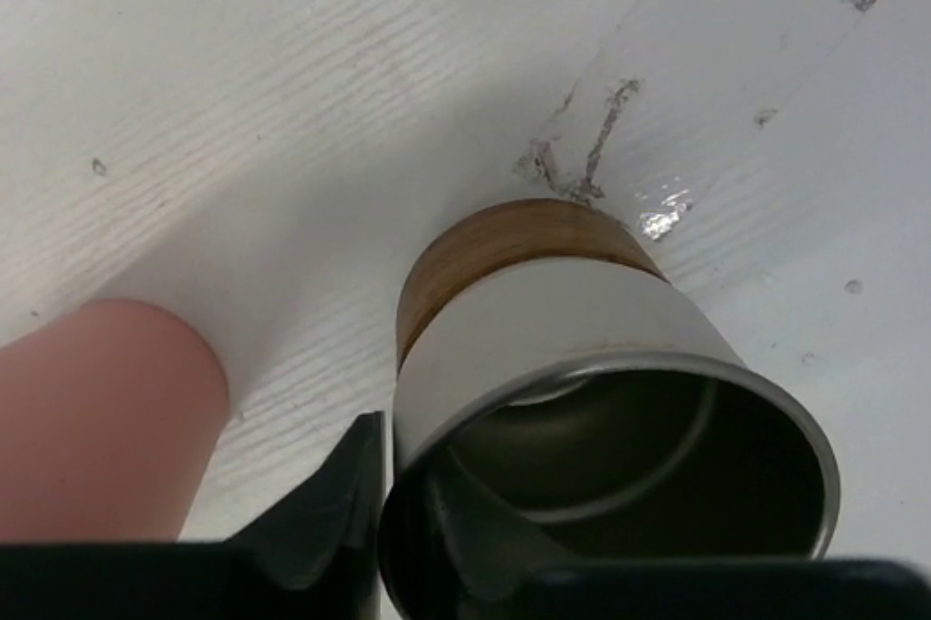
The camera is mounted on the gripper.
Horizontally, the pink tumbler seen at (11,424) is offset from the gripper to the left.
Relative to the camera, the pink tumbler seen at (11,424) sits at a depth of 5.0 inches.
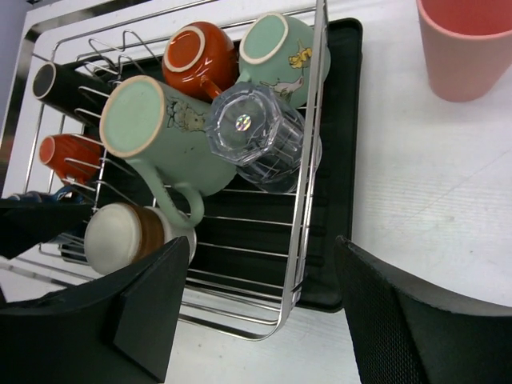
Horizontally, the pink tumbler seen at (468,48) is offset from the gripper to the right.
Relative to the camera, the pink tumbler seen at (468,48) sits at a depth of 8.5 inches.
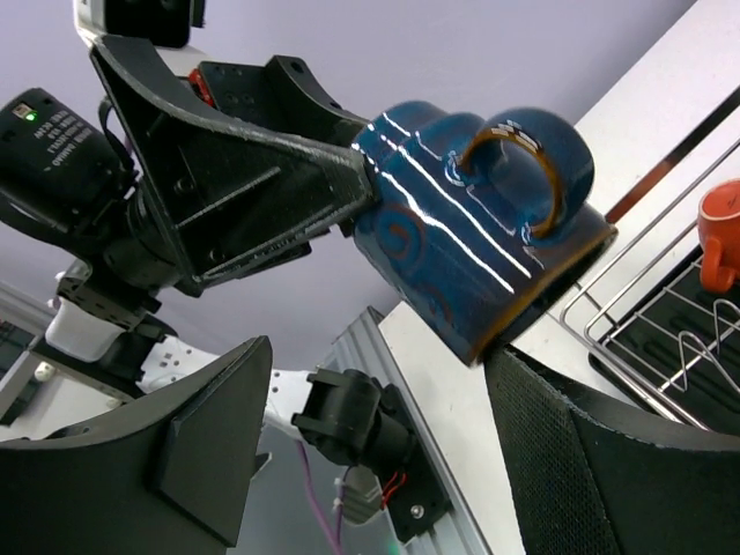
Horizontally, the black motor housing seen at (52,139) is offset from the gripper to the left.
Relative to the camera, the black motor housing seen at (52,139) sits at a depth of 9.1 inches.
